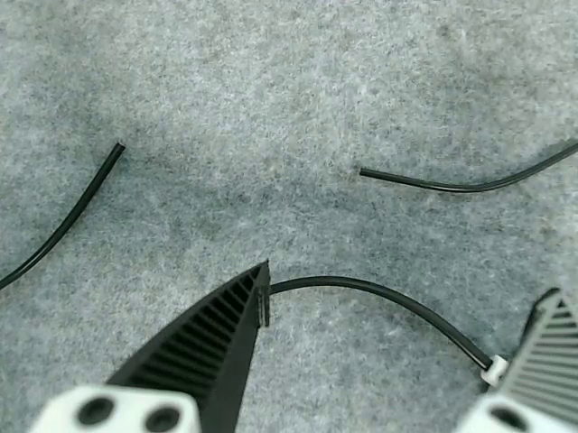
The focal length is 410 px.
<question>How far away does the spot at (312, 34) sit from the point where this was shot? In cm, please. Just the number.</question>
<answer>19.9</answer>
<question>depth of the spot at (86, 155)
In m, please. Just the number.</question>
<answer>0.198</answer>
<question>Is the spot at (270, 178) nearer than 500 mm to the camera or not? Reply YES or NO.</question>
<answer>YES.</answer>
